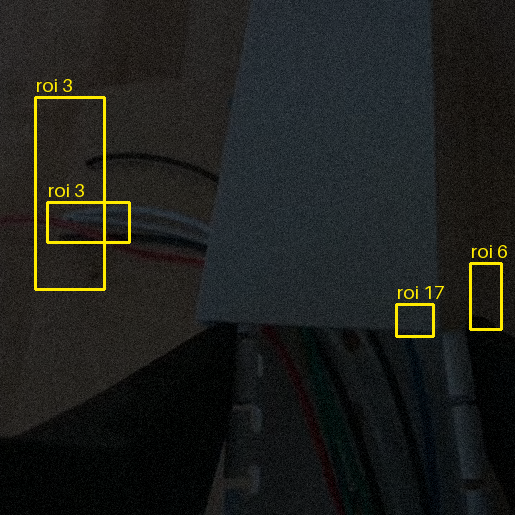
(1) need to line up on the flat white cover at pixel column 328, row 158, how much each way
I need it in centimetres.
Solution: Left by 0.4 cm, up by 4.1 cm
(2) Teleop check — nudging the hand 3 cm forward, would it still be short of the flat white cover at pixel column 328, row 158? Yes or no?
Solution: No
